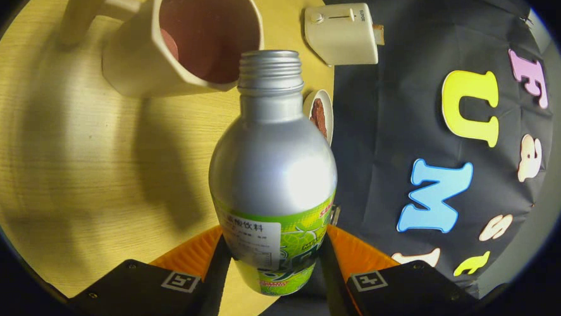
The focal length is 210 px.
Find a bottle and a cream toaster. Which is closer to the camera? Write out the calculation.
Bottle: pixel (272, 168), depth ≈ 7.8 cm
Cream toaster: pixel (342, 33), depth ≈ 41.5 cm
Compare the depths: 7.8 < 41.5
Answer: bottle
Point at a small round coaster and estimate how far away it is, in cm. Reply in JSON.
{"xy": [320, 114], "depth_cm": 58.8}
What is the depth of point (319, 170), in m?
0.085
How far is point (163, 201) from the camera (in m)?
0.221
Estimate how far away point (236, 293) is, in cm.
34.9
